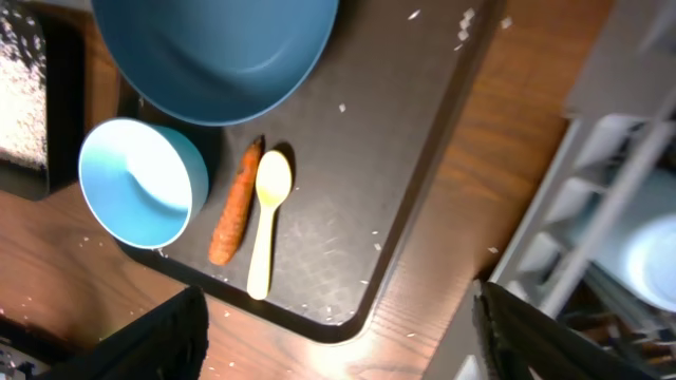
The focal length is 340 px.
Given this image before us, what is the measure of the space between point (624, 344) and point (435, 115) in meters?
0.237

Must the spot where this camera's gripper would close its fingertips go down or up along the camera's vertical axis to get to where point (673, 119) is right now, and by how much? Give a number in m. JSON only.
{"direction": "up", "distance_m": 0.067}

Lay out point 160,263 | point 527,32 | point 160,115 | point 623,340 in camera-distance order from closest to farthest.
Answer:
1. point 527,32
2. point 623,340
3. point 160,115
4. point 160,263

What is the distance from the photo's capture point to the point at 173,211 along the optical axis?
0.358 meters

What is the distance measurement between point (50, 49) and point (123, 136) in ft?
0.328

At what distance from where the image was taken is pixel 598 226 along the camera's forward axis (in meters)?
0.179

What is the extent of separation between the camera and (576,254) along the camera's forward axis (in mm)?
186

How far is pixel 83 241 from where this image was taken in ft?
1.340

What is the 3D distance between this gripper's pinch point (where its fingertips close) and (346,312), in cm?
26.5

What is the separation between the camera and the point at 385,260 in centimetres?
31.9

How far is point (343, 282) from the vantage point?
13.21 inches

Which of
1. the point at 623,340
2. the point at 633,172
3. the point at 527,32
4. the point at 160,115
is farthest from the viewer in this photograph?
the point at 160,115

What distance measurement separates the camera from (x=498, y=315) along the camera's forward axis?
0.082m

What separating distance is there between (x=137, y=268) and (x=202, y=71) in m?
0.247

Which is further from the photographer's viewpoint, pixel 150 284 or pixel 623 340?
pixel 150 284

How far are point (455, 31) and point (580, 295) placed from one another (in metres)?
0.231

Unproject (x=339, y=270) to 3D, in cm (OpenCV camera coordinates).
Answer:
(0.5, 8.0, 33.3)

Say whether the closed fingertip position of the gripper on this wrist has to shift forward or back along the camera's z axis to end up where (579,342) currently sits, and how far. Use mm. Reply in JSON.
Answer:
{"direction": "back", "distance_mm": 34}

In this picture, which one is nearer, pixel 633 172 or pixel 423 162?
pixel 633 172

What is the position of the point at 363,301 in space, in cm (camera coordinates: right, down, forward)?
(2.9, 11.0, 33.5)

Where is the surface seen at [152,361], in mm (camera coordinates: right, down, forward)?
(-37, 35, 68)

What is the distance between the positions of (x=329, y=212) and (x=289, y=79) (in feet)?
0.402

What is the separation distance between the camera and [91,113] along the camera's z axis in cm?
35.4

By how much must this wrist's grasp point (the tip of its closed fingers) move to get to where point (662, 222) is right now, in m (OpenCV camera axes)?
(0.164, -0.018, 0.075)

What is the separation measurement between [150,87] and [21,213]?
0.294 metres

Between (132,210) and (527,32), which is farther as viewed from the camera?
(132,210)

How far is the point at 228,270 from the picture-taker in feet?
1.197
